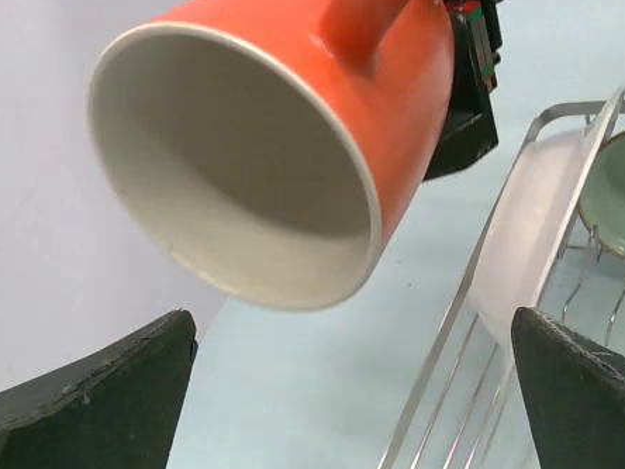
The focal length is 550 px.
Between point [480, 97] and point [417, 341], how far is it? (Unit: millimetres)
319mm
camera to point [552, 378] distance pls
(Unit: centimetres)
11.4cm
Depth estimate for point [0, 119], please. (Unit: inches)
20.1in
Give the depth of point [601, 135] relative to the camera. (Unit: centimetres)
25.7cm
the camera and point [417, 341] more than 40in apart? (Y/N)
N
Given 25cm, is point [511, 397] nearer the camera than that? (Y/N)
N
